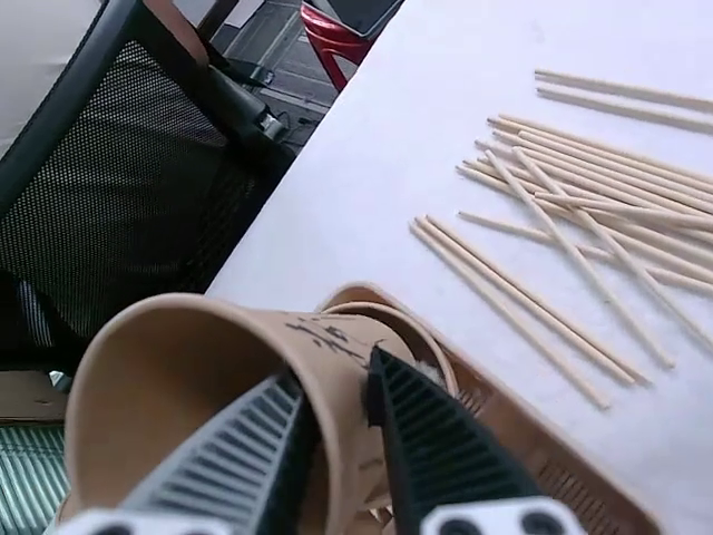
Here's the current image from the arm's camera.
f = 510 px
[request] As seen in the photo, which lies farther from the camera: the surface at column 426, row 472 or the surface at column 515, row 155?
[reply] the surface at column 515, row 155
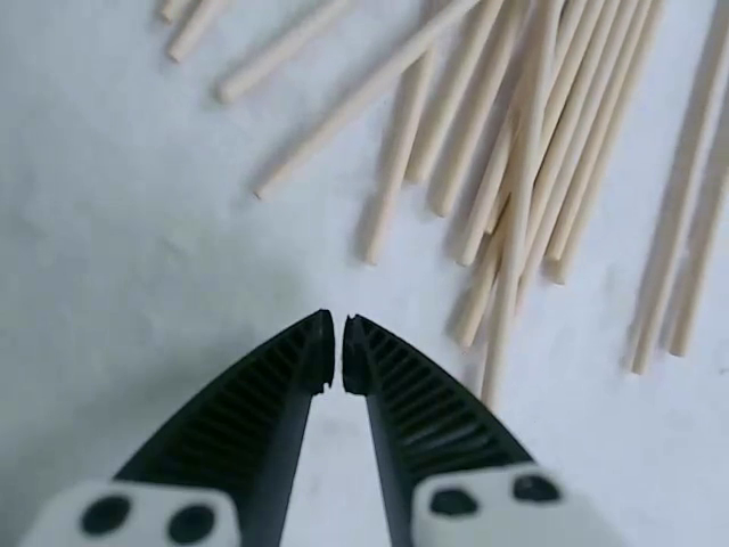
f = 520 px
[request] As seen in the photo, which lies farther from the camera: the surface at column 448, row 288 or the surface at column 647, row 238?
[reply] the surface at column 647, row 238
